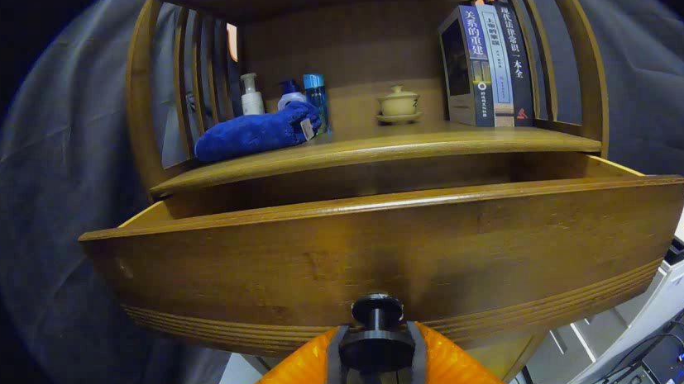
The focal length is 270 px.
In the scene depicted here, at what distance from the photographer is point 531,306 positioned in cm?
12.8

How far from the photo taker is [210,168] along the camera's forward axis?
0.320 meters

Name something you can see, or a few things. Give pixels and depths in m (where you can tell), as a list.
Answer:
- counter [387,147]: 0.248 m
- lidded cup [398,103]: 0.480 m
- blue towel [255,132]: 0.357 m
- wooden drawer [384,249]
- drawer knob [376,313]

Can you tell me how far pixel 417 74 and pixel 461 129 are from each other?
0.275 m

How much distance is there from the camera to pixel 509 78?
12.75 inches

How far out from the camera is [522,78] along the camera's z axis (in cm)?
32.1

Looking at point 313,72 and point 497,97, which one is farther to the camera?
point 313,72

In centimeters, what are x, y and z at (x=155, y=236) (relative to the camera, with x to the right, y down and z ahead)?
(-12.3, 2.8, 14.4)

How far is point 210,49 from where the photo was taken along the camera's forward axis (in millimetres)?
398

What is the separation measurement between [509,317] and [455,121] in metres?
0.437

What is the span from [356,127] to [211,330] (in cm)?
48.2

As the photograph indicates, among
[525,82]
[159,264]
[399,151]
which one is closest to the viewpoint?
[159,264]

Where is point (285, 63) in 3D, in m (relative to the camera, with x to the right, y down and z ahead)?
(-0.138, -0.343, 0.552)

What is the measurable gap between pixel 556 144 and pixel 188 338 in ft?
1.344

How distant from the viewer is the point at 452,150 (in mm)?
234

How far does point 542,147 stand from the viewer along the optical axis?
21.8 cm

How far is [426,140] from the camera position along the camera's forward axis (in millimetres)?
256
